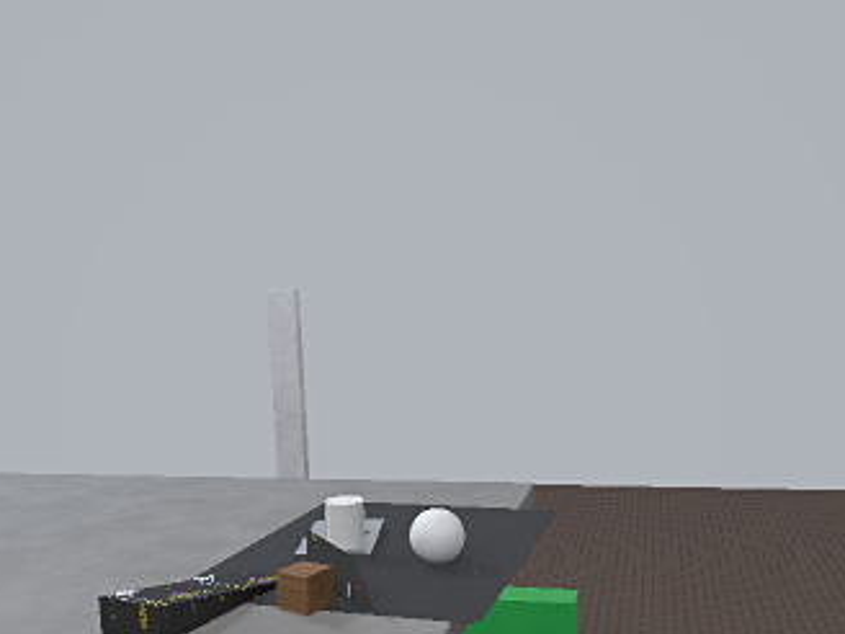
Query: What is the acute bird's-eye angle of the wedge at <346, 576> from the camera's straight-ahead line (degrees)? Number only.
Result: 28
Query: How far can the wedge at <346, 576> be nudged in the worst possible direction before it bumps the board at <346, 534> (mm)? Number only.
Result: 36
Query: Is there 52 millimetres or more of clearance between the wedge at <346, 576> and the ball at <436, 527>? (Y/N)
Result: Y.
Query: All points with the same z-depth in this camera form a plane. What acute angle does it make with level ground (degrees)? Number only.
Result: 88
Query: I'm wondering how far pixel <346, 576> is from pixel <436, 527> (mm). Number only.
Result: 126
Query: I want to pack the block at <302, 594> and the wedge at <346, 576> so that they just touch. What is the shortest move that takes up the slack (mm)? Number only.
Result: 12
